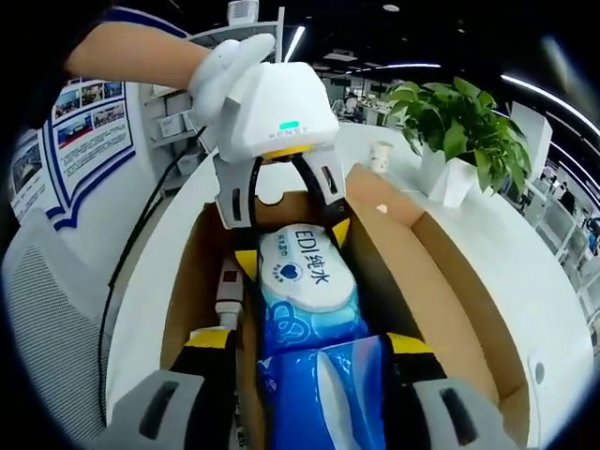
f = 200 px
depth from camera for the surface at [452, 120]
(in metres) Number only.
0.252
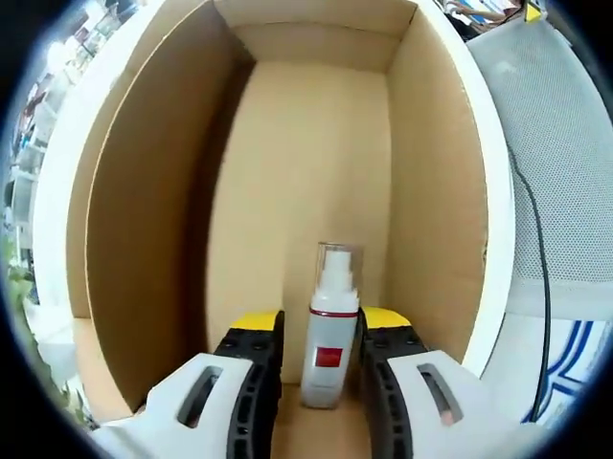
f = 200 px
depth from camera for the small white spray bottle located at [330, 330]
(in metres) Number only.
0.089
